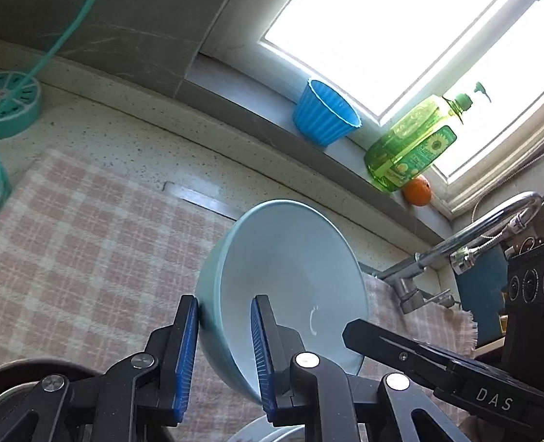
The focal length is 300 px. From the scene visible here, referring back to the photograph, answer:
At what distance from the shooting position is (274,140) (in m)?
0.451

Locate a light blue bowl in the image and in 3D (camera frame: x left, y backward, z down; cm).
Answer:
(289, 288), at (-1.0, -16.4, 3.7)

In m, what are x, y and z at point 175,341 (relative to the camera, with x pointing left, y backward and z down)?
(0.029, -0.083, 0.038)

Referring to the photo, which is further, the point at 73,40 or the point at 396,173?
the point at 396,173

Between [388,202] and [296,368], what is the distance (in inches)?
21.43

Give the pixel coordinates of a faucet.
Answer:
(472, 234)

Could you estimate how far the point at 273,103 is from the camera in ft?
1.529

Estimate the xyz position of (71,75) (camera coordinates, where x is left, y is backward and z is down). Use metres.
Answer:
(0.277, -0.317, -0.213)

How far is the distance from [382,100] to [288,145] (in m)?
0.258

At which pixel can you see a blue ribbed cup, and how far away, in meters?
[325,118], 0.426 meters

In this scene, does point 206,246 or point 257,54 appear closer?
point 206,246

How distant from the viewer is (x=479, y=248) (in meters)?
0.519

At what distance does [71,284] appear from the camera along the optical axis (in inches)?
8.06

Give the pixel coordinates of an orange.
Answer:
[417,190]

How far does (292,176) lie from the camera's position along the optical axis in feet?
1.614

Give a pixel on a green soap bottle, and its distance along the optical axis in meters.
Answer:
(414, 142), 0.465 meters

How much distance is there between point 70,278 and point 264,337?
20.3cm

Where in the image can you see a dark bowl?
[3,403]

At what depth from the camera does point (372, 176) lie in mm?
545

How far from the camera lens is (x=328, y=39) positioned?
0.455 m

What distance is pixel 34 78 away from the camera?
27.6cm

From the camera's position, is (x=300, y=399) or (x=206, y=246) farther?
(x=206, y=246)

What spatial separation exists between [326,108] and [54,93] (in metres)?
0.404
